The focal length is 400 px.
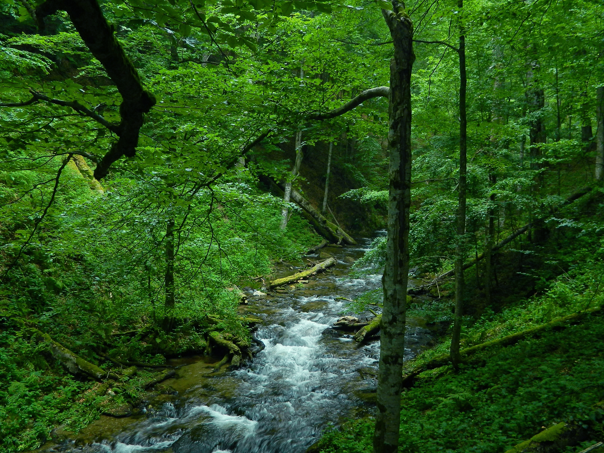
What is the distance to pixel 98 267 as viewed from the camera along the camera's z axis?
887cm

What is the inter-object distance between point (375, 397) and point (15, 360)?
719 centimetres

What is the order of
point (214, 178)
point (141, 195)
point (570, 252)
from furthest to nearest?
point (570, 252)
point (141, 195)
point (214, 178)

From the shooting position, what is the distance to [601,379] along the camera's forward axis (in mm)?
5491

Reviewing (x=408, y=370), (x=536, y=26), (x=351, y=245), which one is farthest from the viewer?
(x=351, y=245)

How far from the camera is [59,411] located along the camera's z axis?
24.6 ft

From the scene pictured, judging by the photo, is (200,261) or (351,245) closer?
(200,261)

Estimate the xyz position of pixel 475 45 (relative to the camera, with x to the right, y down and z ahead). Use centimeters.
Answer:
(358, -373, 841)

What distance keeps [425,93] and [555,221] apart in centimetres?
549

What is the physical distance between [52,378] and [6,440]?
61.0 inches

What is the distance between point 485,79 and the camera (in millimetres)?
10141

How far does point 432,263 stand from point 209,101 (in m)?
6.99

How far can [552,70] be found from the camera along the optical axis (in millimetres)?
10939

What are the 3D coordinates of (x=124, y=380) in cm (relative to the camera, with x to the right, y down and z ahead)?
(-404, 354, 886)

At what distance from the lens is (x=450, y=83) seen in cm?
1075

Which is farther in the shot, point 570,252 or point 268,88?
point 570,252

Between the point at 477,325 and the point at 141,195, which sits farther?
the point at 477,325

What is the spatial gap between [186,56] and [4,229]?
6.22 meters

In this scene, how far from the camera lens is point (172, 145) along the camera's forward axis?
15.5ft

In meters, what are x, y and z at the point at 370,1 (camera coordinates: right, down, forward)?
(0.50, -1.64, 3.02)

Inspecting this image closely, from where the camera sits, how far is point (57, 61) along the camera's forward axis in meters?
18.6

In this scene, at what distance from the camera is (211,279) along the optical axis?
35.4 ft

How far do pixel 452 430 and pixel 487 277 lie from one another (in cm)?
635
